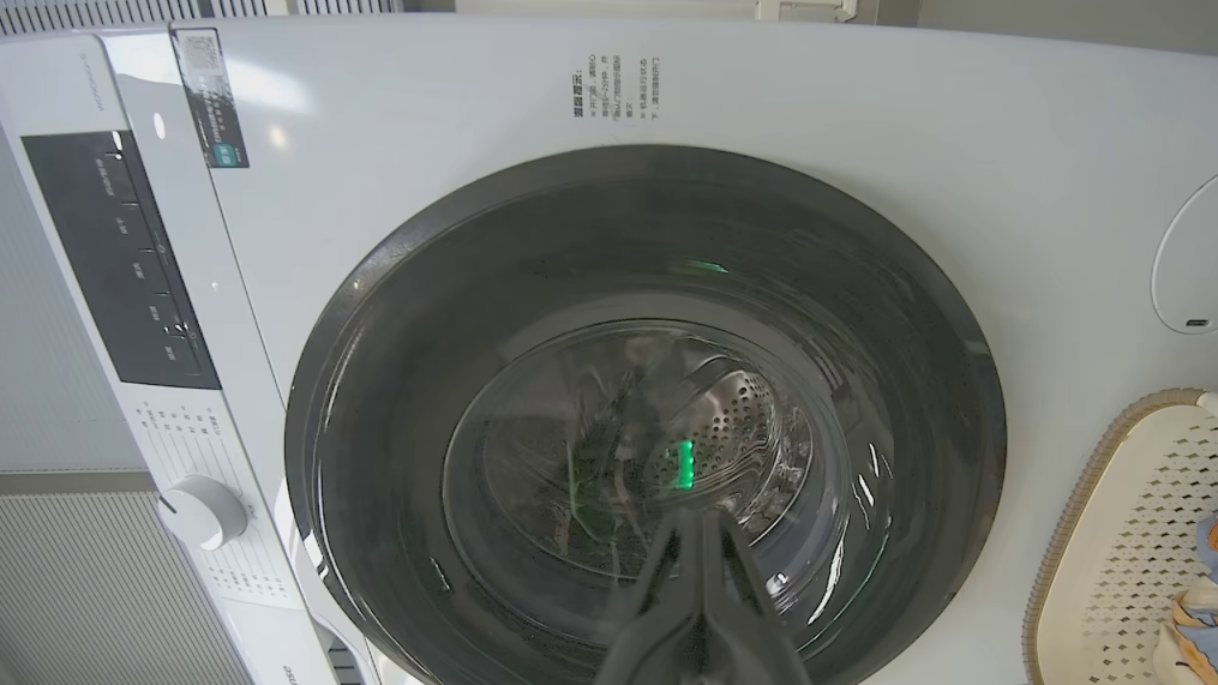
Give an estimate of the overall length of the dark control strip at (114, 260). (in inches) approx. 5.6 inches
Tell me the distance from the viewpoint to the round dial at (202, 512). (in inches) approx. 15.3 inches
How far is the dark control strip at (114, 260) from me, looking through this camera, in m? approx. 0.321 meters
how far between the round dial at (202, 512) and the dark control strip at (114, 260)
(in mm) approx. 164 millimeters
